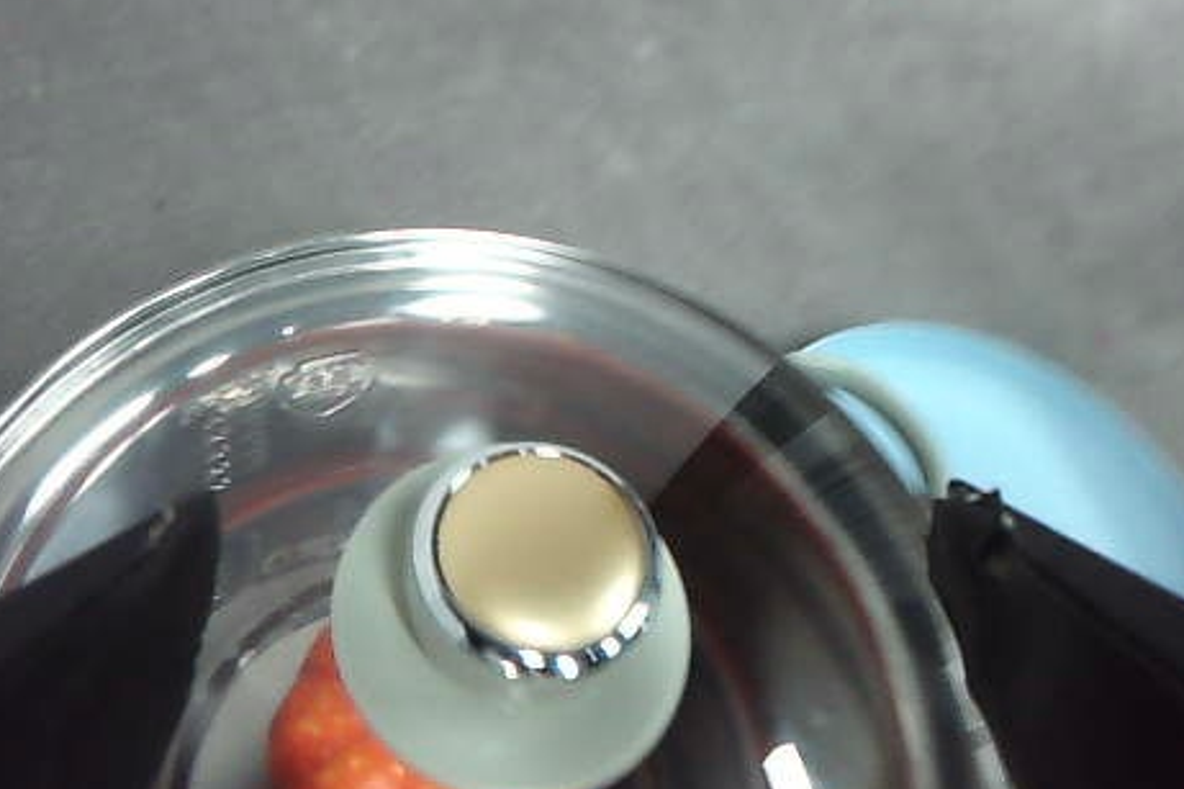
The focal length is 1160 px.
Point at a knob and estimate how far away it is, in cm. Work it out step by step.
Location: (514, 620)
Edges: (480, 458), (613, 657)
Size in pixels = √((613 - 480)² + (657 - 458)²) = 239 px
Actual size ≈ 4.4 cm
Distance from the camera = focal length × actual size / size in pixels = 1160 × 4.4 / 239 = 21.4 cm
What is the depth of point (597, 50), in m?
0.607
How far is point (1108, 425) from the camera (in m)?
0.499
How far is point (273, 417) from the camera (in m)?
0.303
